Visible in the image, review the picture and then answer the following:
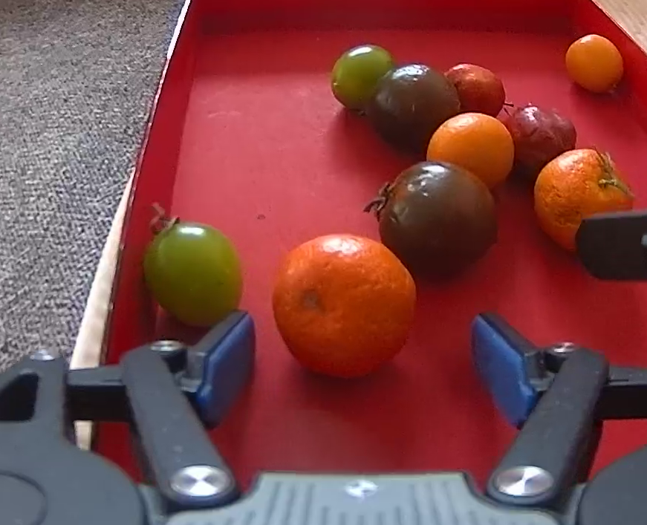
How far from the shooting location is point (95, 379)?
98 mm

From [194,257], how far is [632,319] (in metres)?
0.153

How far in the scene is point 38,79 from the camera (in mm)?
285

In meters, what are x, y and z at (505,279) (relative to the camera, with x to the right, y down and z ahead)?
(0.065, 0.007, 0.192)

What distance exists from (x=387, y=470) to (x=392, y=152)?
0.135 metres

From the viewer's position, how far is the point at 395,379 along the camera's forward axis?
0.551 feet

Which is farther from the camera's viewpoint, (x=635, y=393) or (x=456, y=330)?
(x=456, y=330)

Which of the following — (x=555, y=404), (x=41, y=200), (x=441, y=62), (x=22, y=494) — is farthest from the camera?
(x=441, y=62)

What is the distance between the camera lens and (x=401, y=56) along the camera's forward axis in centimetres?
28.1

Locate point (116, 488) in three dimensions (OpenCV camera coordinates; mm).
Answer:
(-25, 28, 61)

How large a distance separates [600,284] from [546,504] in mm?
152

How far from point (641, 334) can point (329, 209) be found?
12.7 cm

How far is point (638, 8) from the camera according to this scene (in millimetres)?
339

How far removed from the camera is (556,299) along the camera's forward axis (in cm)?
18.6

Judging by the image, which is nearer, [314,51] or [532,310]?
[532,310]

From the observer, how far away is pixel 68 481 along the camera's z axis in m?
0.061

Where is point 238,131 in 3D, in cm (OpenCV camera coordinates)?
(-3.9, -5.8, 24.0)

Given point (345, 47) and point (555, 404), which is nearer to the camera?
point (555, 404)

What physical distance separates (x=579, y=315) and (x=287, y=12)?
0.737ft

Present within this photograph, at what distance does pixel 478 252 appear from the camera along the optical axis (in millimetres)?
182

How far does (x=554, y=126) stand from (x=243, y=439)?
0.165 m

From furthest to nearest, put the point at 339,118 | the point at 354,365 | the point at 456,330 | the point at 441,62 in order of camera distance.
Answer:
the point at 441,62, the point at 339,118, the point at 456,330, the point at 354,365

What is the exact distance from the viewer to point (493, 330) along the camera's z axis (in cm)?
13.1
